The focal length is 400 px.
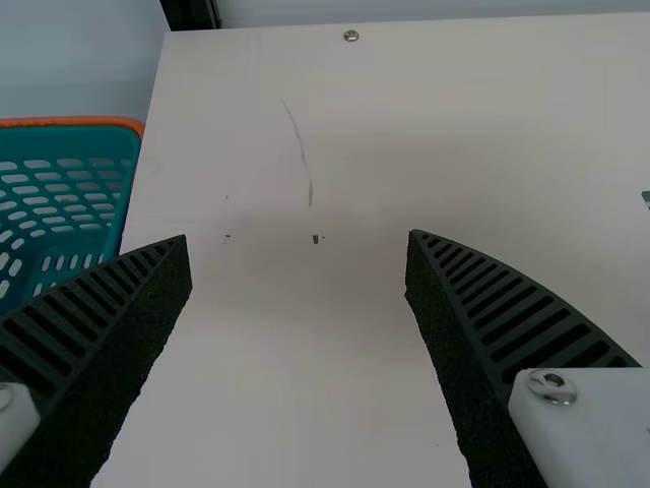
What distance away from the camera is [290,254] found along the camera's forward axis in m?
0.260

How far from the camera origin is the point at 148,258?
11.4cm

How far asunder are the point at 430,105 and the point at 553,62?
0.126 m

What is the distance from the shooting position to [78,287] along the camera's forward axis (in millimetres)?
93

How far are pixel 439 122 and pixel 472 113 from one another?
30mm

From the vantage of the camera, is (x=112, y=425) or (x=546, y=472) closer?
(x=546, y=472)

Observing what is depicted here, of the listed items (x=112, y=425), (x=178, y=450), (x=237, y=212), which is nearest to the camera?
(x=112, y=425)

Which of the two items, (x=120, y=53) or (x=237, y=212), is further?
(x=120, y=53)

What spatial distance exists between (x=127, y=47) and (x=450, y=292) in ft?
1.544

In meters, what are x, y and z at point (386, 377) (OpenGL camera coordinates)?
(0.035, -0.080, -0.227)

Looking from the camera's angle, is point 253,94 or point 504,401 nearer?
point 504,401

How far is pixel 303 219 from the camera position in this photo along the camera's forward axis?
0.891ft

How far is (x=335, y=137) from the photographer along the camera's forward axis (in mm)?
303

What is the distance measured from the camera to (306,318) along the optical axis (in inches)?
9.51

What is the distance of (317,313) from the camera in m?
0.243

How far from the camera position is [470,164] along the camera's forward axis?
0.293 metres

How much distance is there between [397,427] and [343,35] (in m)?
0.321

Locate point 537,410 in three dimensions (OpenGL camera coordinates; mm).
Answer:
(33, -27, -62)

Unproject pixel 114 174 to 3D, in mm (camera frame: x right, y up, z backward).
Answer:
(-225, 67, -419)

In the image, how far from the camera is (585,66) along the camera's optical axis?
0.341 metres

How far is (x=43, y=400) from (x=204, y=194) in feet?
0.733

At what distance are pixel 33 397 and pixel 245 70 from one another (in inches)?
12.55

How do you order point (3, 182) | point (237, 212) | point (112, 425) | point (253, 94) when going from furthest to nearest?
point (3, 182) > point (253, 94) > point (237, 212) > point (112, 425)
